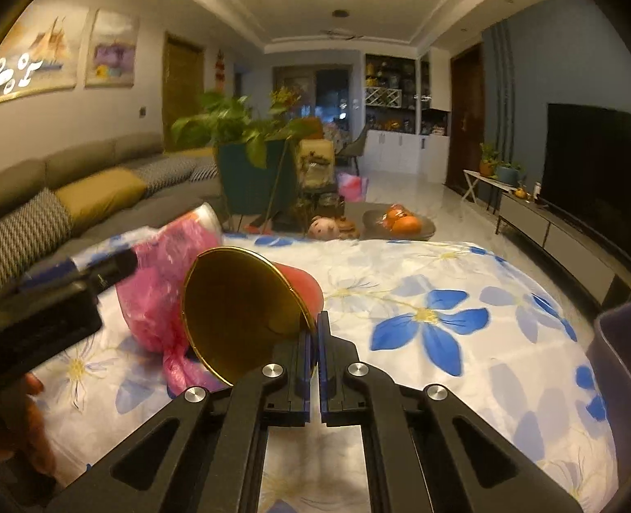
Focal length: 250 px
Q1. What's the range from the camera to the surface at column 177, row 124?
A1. Roughly 386 mm from the viewpoint.

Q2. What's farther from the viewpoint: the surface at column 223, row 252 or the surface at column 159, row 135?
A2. The surface at column 159, row 135 is the farther one.

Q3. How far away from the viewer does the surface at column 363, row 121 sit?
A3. It's about 4239 mm away.

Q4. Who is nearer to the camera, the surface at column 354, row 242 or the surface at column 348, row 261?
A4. That would be the surface at column 348, row 261.

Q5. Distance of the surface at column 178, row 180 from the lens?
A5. Roughly 1721 mm.

